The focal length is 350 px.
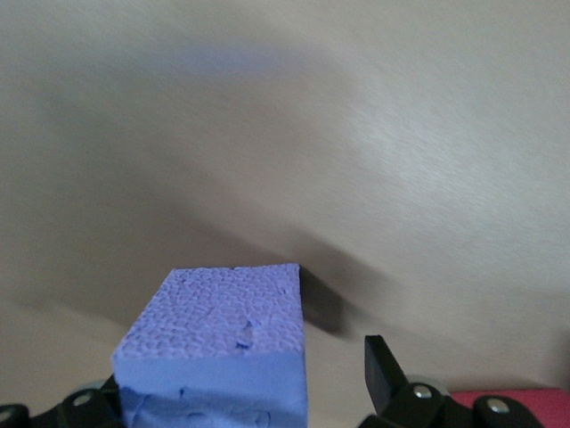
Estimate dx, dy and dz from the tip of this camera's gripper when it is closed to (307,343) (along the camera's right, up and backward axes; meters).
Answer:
(0.021, -0.004, -0.008)

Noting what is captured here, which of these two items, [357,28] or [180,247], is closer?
[357,28]

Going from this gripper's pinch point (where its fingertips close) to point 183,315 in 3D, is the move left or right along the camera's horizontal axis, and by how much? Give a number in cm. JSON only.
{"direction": "left", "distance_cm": 2.6}

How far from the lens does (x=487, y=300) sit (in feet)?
0.541

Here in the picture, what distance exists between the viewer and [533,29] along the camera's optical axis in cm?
13.3

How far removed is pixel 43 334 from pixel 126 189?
0.091 meters

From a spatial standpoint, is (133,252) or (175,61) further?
(133,252)

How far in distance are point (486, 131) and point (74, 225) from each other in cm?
18.5

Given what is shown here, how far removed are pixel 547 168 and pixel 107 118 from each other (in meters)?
0.188

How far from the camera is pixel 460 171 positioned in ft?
0.485

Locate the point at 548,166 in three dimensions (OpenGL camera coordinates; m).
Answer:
(0.112, 0.021, -0.147)

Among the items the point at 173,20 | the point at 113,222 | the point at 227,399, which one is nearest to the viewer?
the point at 227,399

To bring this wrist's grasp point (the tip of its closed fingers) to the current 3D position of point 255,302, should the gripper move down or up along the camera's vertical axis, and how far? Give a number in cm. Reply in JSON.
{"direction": "up", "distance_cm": 2.7}

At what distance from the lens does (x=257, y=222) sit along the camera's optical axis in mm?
155

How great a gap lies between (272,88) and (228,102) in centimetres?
1.9

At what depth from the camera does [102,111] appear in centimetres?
14.2

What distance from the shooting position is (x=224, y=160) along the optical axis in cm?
14.7

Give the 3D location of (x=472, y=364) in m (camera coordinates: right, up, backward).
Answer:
(0.095, -0.076, -0.175)

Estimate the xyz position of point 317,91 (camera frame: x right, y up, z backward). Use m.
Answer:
(0.012, 0.050, -0.139)

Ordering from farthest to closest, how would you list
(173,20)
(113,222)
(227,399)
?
(113,222) → (173,20) → (227,399)

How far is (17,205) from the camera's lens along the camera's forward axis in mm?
153

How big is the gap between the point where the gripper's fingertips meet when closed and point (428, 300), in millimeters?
81

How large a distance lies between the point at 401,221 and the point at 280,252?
56 millimetres

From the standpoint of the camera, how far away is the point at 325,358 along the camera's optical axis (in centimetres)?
17.5

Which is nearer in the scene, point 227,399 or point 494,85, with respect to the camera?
point 227,399

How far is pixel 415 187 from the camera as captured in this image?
0.492 ft

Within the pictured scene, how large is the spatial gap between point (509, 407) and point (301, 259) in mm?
92
